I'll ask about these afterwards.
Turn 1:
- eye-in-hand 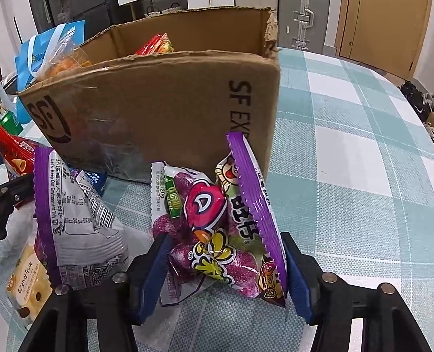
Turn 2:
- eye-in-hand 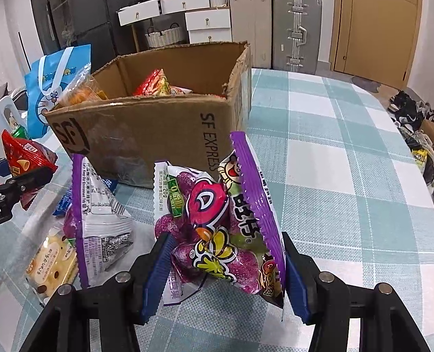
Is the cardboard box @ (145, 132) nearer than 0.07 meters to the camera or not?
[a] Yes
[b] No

[b]

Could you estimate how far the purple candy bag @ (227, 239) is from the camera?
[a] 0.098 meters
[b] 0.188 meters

[a]

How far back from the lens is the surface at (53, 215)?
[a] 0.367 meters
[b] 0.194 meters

[b]

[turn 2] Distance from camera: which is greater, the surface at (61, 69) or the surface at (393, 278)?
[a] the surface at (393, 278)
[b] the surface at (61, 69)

[b]

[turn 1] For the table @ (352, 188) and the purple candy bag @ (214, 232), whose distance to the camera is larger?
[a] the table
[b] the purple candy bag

[a]

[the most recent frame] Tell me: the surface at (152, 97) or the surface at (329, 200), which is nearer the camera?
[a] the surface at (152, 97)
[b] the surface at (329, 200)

[a]

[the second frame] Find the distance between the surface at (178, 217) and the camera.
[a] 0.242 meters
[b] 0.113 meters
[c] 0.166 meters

[b]

